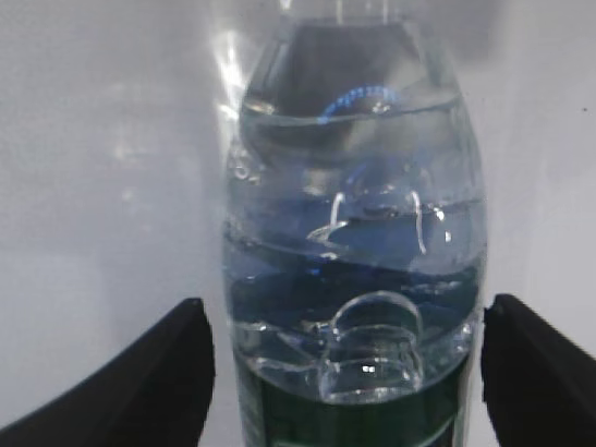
Horizontal and vertical move so the jaws point at the bottle near column 368, row 135? Report lengths in millimeters. -> Shift it 7 mm to the right and 30 mm up.
What is the projected distance from the fingertips to the bottle near column 368, row 135 along the approach direction? Report lengths in millimeters. -> 38 mm.
